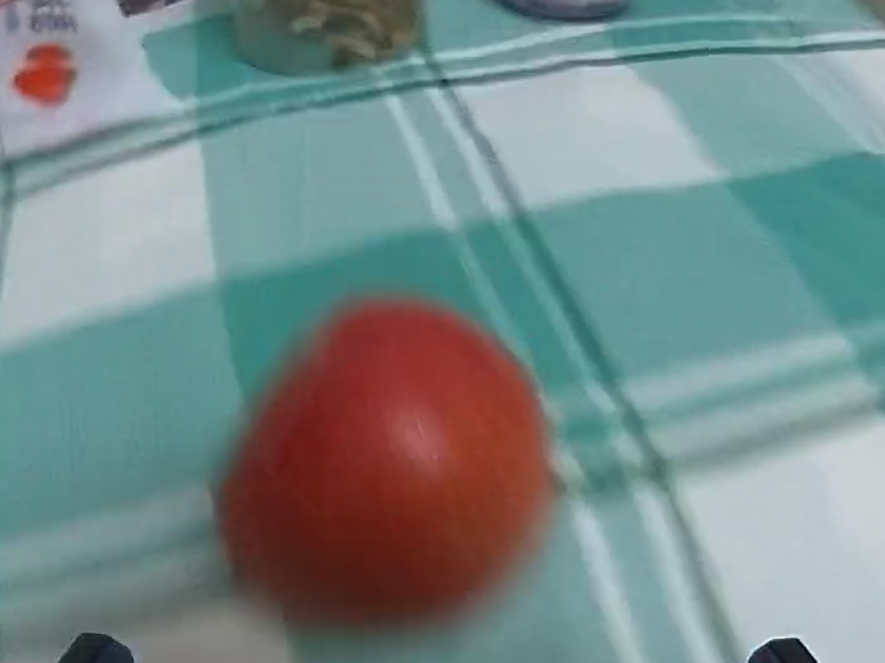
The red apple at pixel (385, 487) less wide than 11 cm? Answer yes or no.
yes
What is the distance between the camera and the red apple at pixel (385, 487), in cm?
12.8 cm or so.
